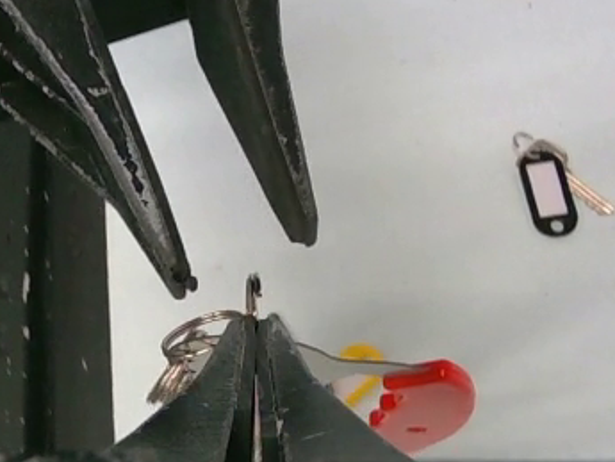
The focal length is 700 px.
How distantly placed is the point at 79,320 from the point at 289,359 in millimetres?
260

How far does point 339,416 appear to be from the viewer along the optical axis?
3.62 inches

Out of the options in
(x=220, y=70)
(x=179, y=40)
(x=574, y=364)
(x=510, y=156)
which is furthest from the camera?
(x=179, y=40)

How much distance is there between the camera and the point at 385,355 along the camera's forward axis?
0.33 metres

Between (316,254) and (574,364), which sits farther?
(316,254)

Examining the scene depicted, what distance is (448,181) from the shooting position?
14.46 inches

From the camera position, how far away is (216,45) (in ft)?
0.52

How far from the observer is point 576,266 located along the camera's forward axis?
1.126ft

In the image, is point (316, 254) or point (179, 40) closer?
point (316, 254)

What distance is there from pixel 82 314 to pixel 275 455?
29.4cm

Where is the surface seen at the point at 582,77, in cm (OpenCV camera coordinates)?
(15.0, -8.4, 39.3)

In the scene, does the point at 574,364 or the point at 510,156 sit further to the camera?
the point at 510,156

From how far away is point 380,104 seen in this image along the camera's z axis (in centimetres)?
39.1

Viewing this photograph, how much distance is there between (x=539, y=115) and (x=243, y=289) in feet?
0.60

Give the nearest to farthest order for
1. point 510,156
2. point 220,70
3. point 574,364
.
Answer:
point 220,70 < point 574,364 < point 510,156

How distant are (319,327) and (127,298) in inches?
3.85

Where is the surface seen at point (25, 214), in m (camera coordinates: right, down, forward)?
(-0.152, -0.009, 0.366)

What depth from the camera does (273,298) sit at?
34.2cm

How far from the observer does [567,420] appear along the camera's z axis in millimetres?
311

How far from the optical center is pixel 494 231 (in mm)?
354

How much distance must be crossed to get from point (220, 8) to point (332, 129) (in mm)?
244

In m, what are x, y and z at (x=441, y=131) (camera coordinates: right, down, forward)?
(0.071, -0.053, 0.381)

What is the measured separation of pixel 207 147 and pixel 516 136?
165 mm
